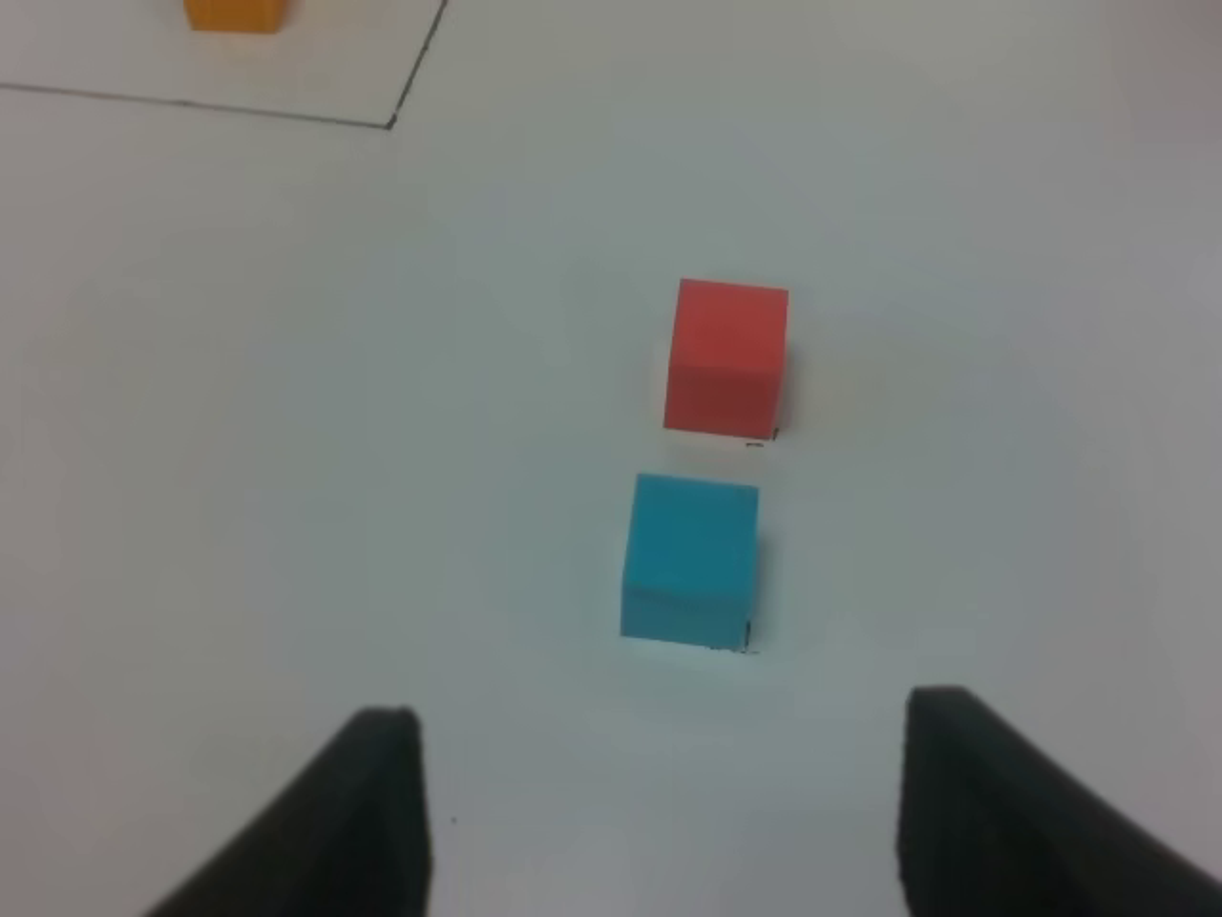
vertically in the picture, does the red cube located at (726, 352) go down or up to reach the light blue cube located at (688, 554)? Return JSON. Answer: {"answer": "down"}
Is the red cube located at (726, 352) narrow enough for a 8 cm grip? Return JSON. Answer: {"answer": true}
